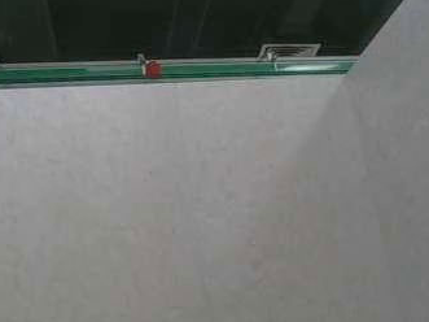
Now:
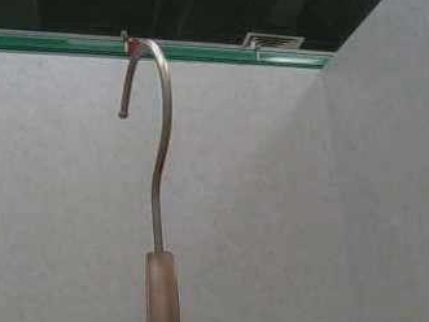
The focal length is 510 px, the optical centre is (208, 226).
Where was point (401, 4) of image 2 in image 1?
[423, 4]
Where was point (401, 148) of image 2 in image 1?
out of view
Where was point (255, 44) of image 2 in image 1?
[272, 55]
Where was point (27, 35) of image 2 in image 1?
[47, 67]
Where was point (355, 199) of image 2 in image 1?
[391, 205]
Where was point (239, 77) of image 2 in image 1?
[261, 91]
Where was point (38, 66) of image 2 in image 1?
[61, 99]
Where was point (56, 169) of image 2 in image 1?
[86, 199]
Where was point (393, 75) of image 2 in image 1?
[421, 77]
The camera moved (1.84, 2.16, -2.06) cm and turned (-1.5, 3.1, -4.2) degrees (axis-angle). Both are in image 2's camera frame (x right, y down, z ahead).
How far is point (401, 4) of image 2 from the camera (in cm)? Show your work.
Same point in image 1: (423, 4)
Lens distortion: small
Corrected for the turn = (423, 4) rotated by (1.5, -3.1, 4.2) degrees = (409, 8)
Parallax in x = 409 − 401 = 8 px, too small to triangulate
Estimated depth ≈ 143.0 cm
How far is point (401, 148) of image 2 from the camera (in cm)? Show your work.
Same point in image 1: out of view, so can't triangulate
Estimated depth ≈ 145.7 cm
